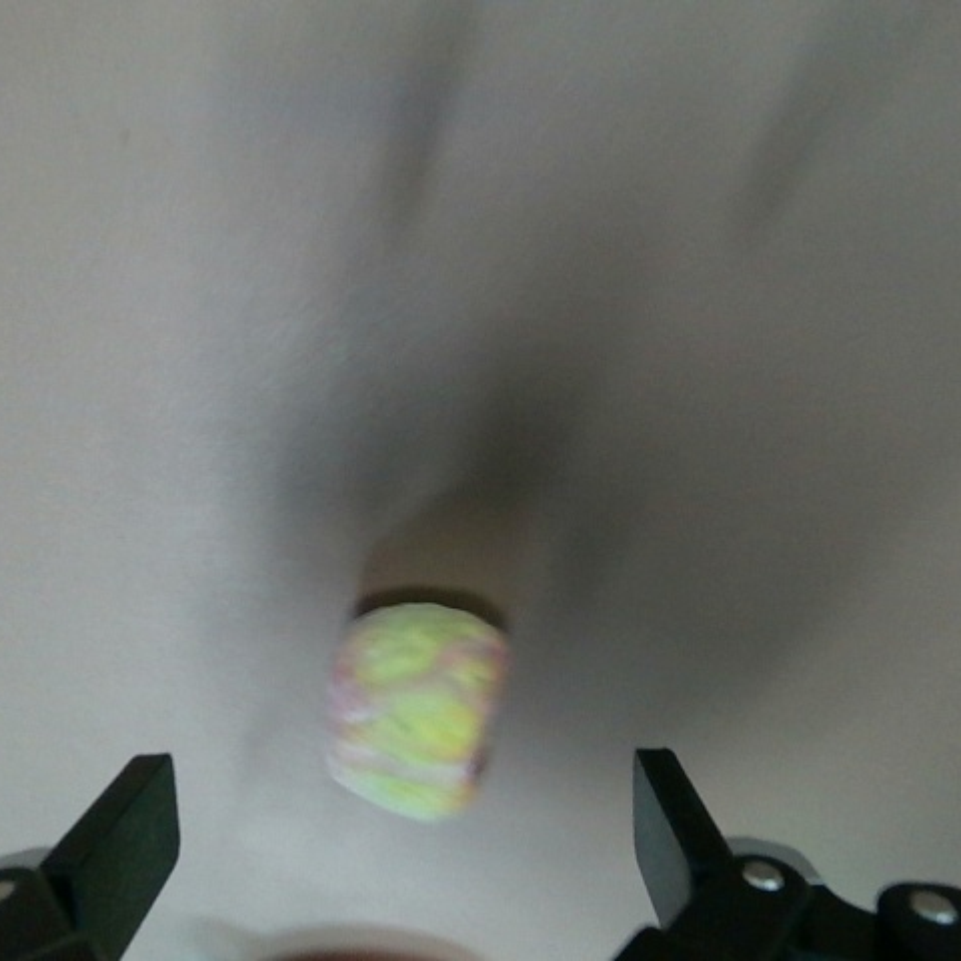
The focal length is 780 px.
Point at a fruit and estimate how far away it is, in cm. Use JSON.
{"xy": [417, 709], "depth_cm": 25.9}
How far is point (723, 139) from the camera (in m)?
0.190
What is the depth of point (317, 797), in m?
0.360
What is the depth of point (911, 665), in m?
0.293
